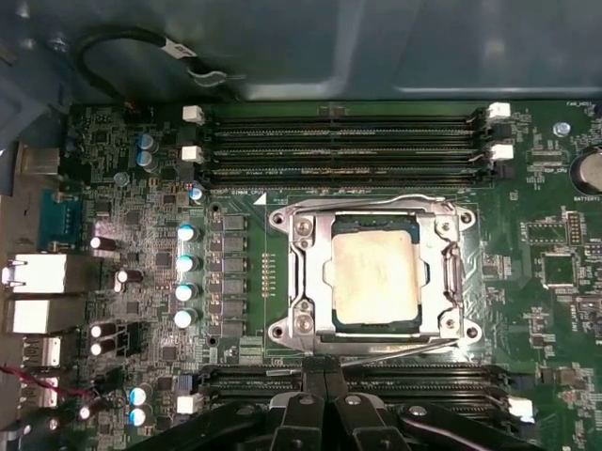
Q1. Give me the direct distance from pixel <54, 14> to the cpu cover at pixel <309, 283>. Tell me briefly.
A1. It comes to 5.7 inches.

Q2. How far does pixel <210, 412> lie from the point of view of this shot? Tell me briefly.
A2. Depth: 4.0 inches.

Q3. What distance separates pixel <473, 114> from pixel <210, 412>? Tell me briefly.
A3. Just about 7.0 inches.

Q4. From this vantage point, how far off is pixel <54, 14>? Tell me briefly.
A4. Its depth is about 5.2 inches.

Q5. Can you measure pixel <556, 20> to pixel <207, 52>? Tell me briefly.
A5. Best guess: 5.4 inches.

